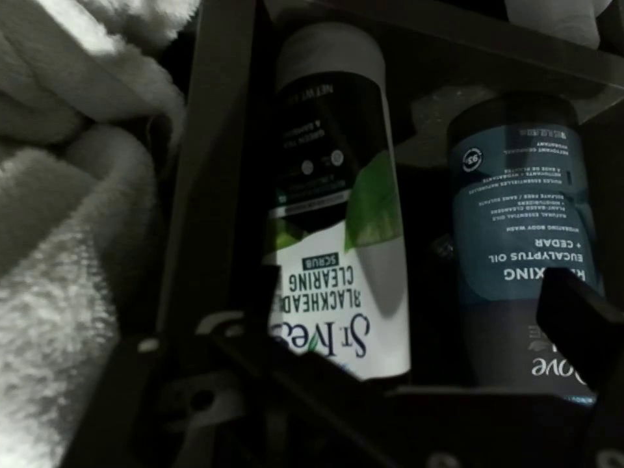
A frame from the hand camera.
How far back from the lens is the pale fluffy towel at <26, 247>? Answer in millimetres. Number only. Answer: 120
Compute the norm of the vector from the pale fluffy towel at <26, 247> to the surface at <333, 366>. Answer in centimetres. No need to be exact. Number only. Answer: 8
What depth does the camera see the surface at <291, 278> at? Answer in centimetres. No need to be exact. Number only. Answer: 18
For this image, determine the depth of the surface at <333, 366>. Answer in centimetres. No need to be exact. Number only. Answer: 9
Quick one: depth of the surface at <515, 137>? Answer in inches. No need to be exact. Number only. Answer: 8
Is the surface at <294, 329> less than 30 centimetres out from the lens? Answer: yes
